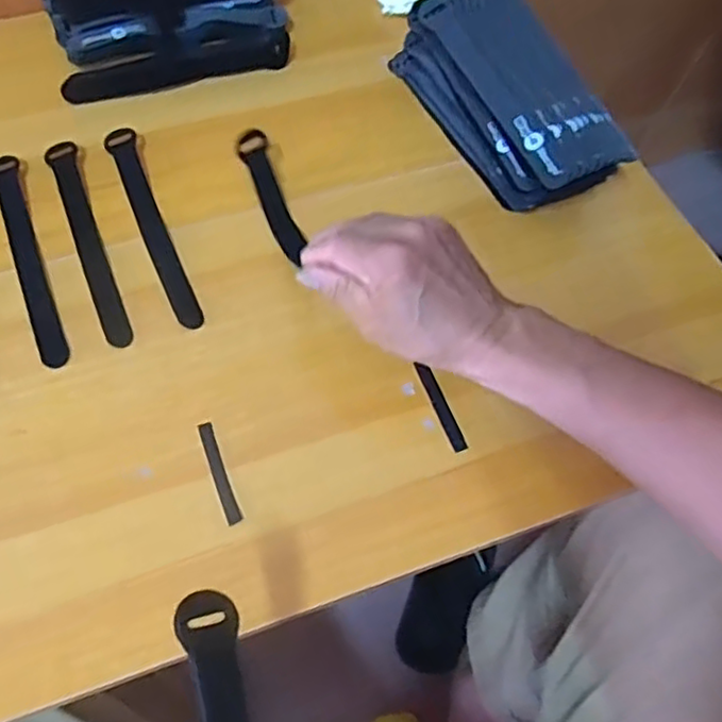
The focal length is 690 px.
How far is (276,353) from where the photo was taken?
1.572 ft

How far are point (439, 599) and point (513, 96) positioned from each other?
1.952 feet

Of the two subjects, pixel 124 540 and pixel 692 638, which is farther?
pixel 692 638

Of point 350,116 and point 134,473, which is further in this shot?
point 350,116

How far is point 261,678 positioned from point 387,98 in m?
0.647

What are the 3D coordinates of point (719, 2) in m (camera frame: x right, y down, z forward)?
(0.521, -0.527, 1.080)

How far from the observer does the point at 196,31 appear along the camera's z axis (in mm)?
610

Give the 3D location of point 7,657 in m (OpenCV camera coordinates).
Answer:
(-0.198, 0.166, 0.364)

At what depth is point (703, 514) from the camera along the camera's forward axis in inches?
14.46

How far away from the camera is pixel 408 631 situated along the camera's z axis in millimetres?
853

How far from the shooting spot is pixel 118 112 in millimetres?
568

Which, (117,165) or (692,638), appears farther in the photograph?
(117,165)

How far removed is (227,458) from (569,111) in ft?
1.195

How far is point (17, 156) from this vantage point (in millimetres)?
529

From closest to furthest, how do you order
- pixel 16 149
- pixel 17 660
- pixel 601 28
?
pixel 17 660
pixel 16 149
pixel 601 28

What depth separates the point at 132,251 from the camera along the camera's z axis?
0.507 meters

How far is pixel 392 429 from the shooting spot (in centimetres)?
46.1

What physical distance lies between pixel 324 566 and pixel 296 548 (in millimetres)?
20

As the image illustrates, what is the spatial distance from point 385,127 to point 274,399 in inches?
11.08

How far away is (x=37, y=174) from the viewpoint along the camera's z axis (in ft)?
1.723

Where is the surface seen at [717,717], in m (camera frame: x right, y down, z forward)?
(0.219, 0.222, 0.446)

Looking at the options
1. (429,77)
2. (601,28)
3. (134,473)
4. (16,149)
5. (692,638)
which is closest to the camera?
(134,473)

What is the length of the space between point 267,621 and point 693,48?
3.806ft
